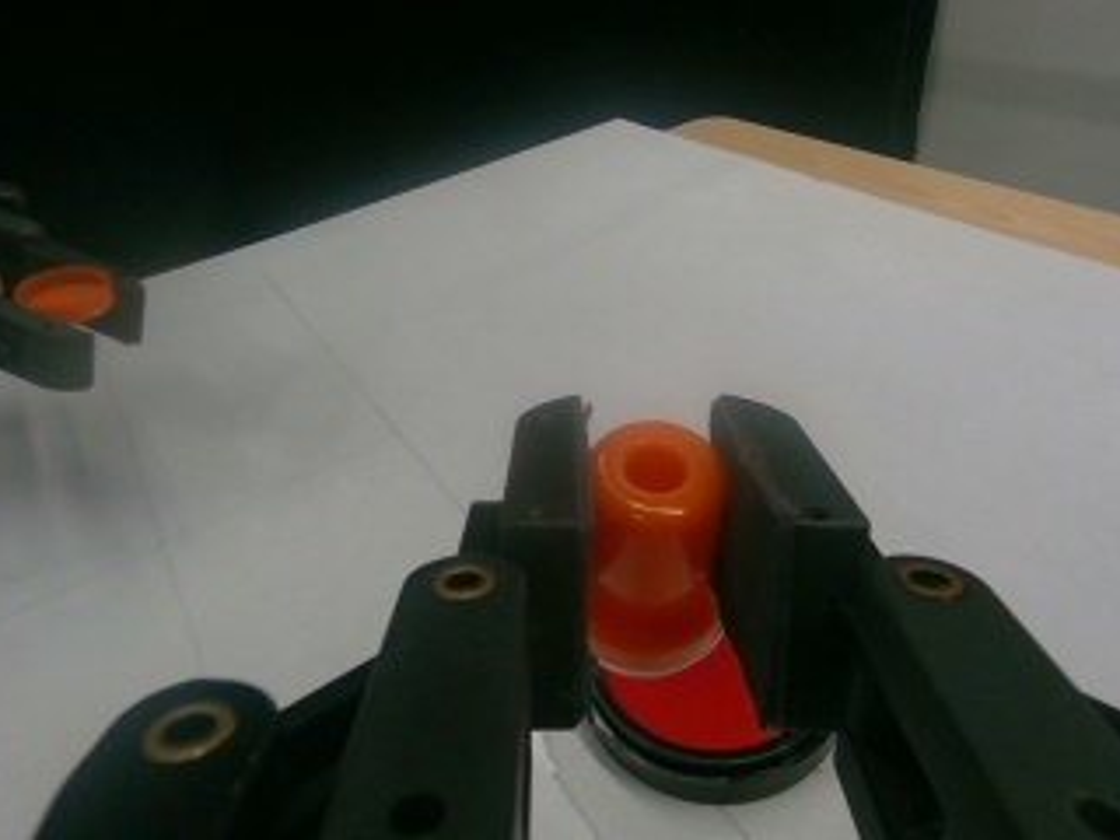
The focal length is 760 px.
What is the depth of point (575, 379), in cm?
31.7
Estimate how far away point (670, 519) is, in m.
0.089
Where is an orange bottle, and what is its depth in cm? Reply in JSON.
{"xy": [659, 481], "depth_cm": 9.6}
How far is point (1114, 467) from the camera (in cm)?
24.1
